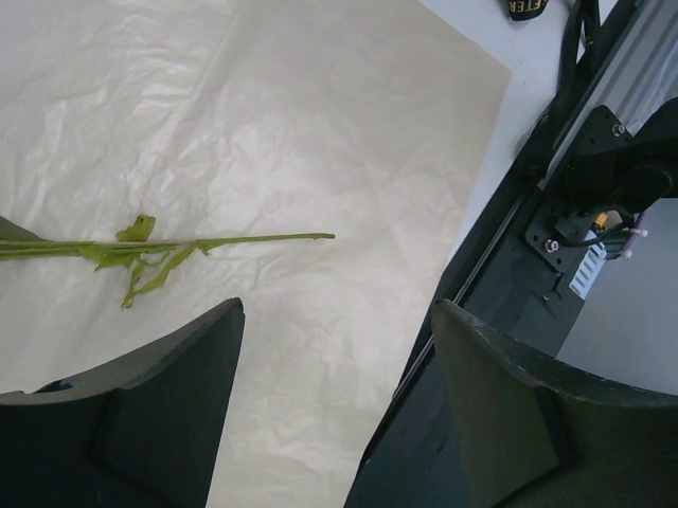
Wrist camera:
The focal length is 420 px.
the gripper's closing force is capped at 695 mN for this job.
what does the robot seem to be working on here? handling cut flowers or plant stems on paper
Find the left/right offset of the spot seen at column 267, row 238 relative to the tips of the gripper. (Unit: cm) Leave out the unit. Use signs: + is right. -6.0
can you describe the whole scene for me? a few green stems with some ragged leaves come in from the left and lie on a sheet of pale, wrinkled paper. two dark gripper fingers reach in from the bottom of the view. on the right there's a black frame or table edge with cables and some mounted hardware.
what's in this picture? green plant stems lying on crinkled pale paper, with dark gripper fingers in front and black equipment with cables off to the right.
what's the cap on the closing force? it's capped at 695 mN.
